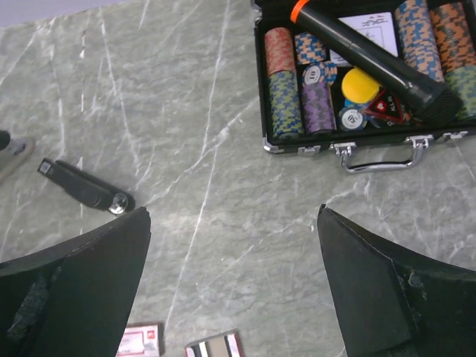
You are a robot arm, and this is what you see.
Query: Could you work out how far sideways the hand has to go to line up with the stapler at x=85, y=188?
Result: Left 19.9 cm
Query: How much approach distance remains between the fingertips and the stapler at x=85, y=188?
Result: ~14.5 cm
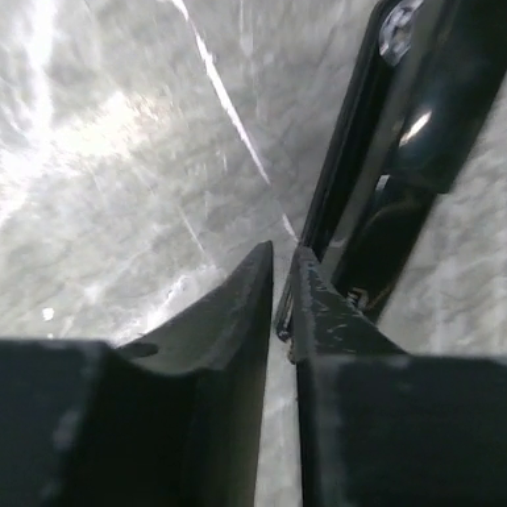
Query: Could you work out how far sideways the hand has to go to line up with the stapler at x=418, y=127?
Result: Right 3.9 cm
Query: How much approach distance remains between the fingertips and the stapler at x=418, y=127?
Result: ~2.9 cm
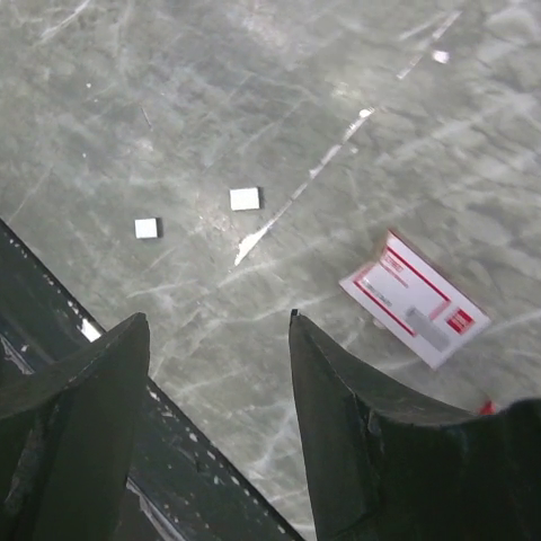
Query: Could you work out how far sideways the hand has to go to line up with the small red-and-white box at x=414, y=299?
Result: Right 9.9 cm
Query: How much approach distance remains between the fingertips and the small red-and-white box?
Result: ~5.5 cm
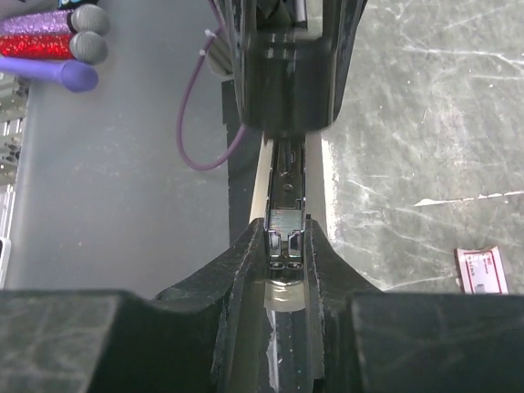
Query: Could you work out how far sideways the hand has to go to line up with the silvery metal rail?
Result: Right 0.3 cm
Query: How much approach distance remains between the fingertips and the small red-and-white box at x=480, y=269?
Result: ~8.0 cm
